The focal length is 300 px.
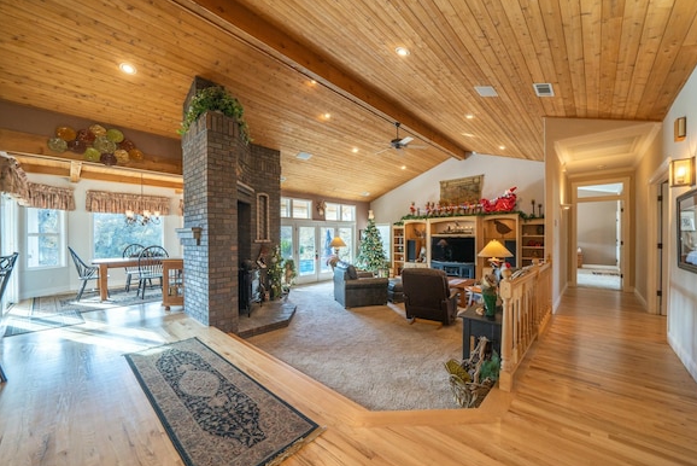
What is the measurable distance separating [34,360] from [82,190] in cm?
544

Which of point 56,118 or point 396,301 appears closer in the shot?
point 56,118

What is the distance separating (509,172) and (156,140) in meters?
8.09

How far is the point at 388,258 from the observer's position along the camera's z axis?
1018 centimetres

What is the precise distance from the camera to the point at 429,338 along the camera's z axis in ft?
14.2

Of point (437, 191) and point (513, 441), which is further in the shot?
point (437, 191)

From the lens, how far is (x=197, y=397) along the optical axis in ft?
7.18

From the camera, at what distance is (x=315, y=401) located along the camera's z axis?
2187mm

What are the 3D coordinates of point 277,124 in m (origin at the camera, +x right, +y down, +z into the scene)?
(-1.32, -2.01, 5.53)

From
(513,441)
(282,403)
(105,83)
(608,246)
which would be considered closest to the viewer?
(513,441)

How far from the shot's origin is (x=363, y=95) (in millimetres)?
4511

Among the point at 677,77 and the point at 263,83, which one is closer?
the point at 677,77

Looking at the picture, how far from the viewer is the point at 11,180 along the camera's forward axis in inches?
166

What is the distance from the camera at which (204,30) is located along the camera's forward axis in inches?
132

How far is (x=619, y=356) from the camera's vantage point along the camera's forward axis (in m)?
3.09

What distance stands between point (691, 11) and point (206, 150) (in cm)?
453

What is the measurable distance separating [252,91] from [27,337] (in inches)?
167

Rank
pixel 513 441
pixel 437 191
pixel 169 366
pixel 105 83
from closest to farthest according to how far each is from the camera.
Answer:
pixel 513 441
pixel 169 366
pixel 105 83
pixel 437 191

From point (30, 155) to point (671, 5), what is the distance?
6977 millimetres

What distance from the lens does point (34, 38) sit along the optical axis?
3213 millimetres

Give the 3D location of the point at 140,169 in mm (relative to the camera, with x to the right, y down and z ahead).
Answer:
(-3549, -1078, 5042)

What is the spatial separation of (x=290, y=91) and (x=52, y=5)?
2644mm

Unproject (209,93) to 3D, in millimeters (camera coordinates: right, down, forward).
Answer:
(-1834, -1830, 3904)
